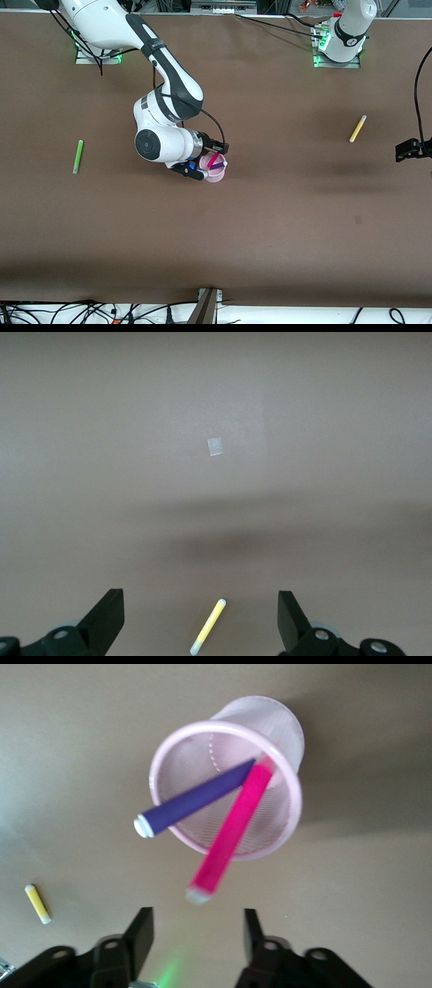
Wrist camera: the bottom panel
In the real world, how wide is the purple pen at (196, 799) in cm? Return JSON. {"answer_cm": 1.2}
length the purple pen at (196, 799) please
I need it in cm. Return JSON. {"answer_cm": 7.2}
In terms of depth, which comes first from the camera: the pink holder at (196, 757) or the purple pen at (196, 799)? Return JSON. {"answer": "purple pen"}
